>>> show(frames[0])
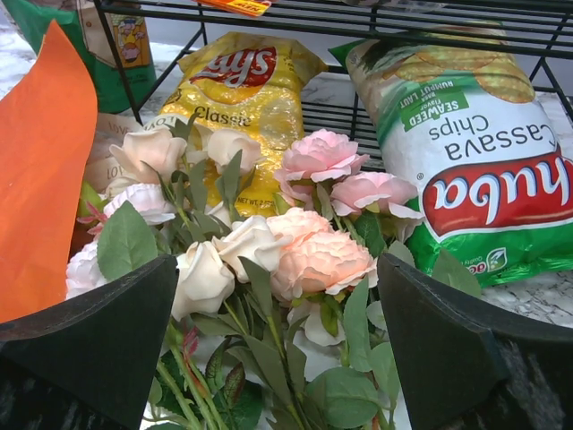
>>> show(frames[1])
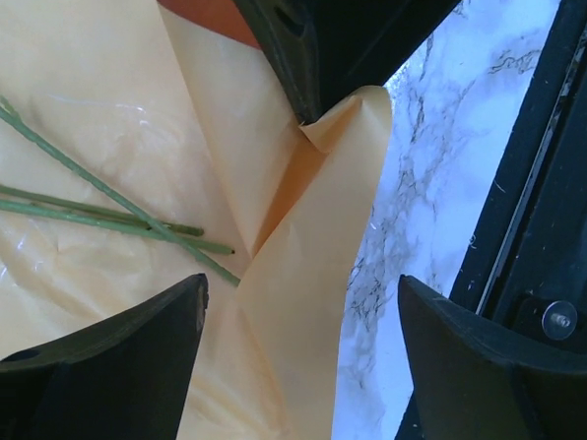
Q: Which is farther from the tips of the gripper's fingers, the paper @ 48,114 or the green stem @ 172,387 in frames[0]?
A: The paper.
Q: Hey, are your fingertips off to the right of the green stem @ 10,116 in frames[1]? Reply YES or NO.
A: YES.
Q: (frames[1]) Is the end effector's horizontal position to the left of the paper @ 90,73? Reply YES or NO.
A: NO.
